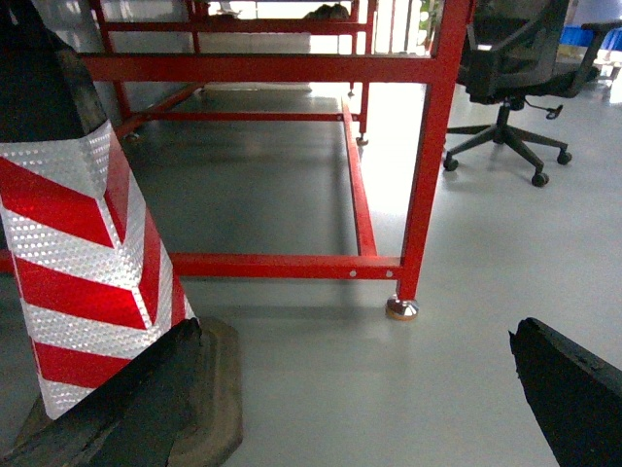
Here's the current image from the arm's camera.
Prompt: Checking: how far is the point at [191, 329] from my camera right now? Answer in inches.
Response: 3.7

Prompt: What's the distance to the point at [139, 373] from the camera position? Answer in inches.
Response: 3.0

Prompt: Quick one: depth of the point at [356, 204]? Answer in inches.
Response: 42.3

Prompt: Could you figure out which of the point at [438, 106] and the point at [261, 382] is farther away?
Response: point at [261, 382]

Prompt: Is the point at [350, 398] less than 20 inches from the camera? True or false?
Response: False.

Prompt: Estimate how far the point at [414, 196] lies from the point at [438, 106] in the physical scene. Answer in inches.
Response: 6.9

